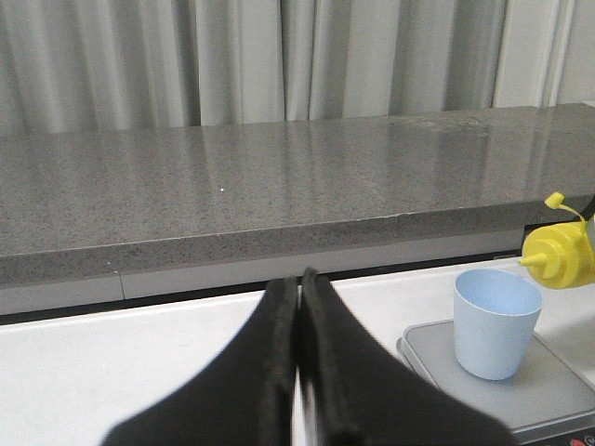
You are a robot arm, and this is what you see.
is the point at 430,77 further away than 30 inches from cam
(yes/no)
yes

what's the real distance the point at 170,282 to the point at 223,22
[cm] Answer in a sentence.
The vector from the point at 170,282 to the point at 223,22 has a length of 72.3 centimeters.

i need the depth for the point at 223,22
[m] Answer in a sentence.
From where the picture was taken, the point at 223,22 is about 1.094 meters away.

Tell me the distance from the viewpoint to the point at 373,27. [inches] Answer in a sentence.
Measured from the camera, the point at 373,27 is 46.1 inches away.

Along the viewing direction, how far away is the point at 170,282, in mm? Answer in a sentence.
The point at 170,282 is at a depth of 608 millimeters.

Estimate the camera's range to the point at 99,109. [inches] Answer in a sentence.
From the viewpoint of this photo, the point at 99,109 is 43.6 inches away.

